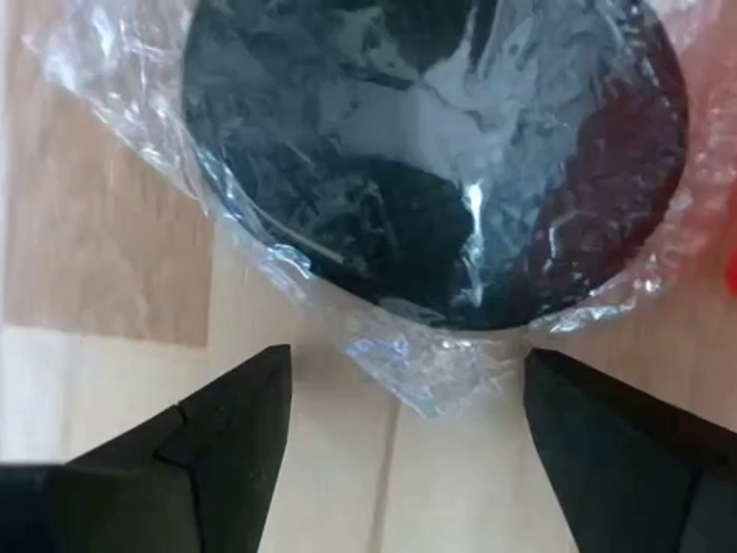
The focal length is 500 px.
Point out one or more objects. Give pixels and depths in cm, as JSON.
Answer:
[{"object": "plastic-wrapped black disc", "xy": [435, 148], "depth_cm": 9.8}]

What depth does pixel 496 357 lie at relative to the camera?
0.11 metres

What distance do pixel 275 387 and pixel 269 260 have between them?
0.03m

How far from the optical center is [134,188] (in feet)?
0.34

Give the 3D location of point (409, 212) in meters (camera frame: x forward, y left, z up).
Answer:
(0.100, -0.008, 0.013)

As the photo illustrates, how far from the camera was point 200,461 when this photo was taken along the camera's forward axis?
6.1cm

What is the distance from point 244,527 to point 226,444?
0.02m

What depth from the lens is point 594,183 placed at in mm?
98

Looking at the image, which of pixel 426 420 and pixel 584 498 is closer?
pixel 584 498

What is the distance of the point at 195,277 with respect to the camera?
106 mm

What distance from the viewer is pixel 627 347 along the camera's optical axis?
0.344 feet

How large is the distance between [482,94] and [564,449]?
67mm

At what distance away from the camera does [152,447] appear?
6.1cm

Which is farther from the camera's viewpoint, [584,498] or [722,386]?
[722,386]

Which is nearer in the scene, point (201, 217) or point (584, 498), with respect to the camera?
point (584, 498)

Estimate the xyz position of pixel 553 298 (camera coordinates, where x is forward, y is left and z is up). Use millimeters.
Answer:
(102, -38, -5)

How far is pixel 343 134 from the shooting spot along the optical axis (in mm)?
98

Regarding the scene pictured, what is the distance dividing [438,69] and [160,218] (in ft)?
0.21
